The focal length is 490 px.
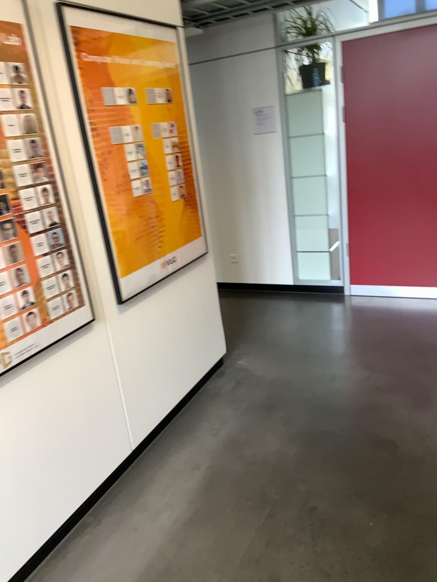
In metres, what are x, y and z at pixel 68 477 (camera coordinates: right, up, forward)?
(-0.64, -0.83, 2.09)

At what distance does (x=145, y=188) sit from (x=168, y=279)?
21.3 inches

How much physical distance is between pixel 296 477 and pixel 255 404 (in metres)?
0.68

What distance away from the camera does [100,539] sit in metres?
2.05

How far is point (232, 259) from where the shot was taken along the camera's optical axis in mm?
4883

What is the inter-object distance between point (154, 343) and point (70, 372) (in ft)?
2.13

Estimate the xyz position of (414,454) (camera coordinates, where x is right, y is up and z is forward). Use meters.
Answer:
(0.93, -0.81, 2.31)

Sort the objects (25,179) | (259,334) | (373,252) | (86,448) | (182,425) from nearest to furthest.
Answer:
(25,179) < (86,448) < (182,425) < (259,334) < (373,252)

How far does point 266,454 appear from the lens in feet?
8.07

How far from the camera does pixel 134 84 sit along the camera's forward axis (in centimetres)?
238

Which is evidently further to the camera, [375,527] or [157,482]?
[157,482]

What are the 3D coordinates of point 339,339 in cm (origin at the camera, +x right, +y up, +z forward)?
(90, -40, 361)

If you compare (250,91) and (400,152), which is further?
(250,91)

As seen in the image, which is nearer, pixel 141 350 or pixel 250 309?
pixel 141 350

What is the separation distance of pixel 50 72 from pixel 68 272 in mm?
799

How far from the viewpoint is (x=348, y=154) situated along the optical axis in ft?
13.3

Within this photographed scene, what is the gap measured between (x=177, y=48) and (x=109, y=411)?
2.00 meters

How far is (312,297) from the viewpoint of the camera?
4.44 meters

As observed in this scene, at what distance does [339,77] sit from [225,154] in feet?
3.93

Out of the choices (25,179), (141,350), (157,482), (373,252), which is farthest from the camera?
(373,252)

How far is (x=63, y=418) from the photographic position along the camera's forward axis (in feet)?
6.74

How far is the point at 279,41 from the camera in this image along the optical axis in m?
4.09

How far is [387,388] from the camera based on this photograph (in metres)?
2.88
